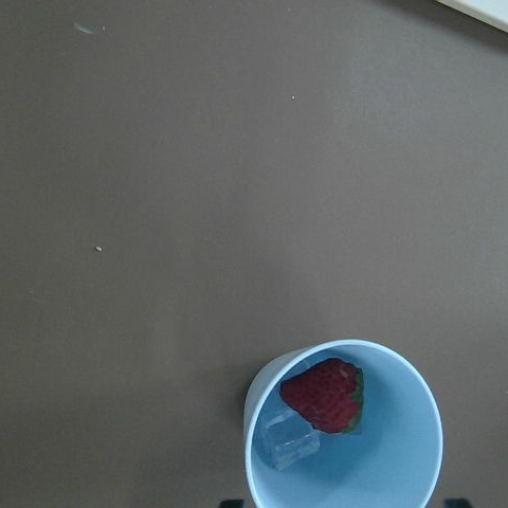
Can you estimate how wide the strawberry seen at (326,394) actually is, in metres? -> ~0.042 metres
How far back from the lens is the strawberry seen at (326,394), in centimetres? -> ~23.3 centimetres
